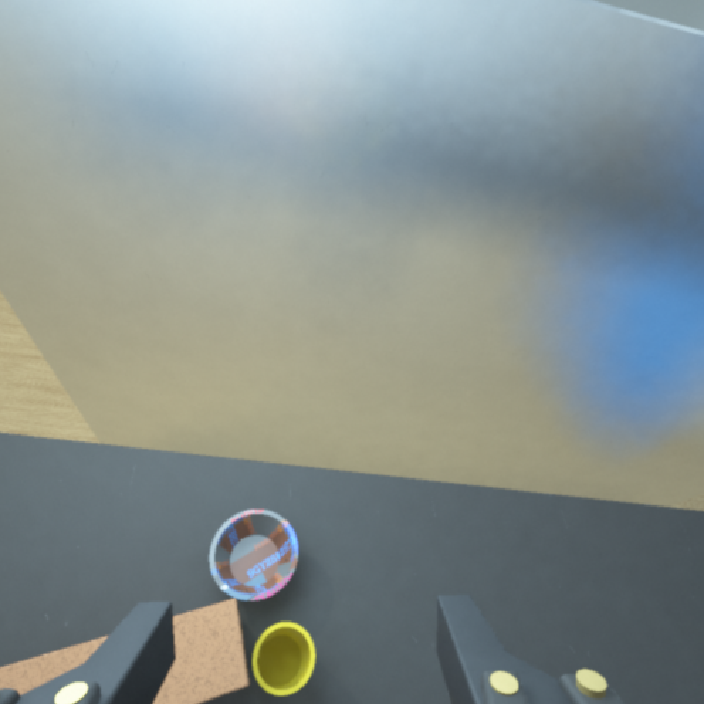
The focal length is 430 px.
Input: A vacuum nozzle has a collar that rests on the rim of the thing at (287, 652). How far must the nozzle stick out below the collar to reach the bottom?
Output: About 2.5 inches
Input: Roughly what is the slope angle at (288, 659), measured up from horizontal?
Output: About 0°
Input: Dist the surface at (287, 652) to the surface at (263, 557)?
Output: About 3.5 inches
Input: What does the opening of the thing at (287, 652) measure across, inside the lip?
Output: About 1.7 inches
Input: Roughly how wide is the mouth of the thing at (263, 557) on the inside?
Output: About 2.9 inches
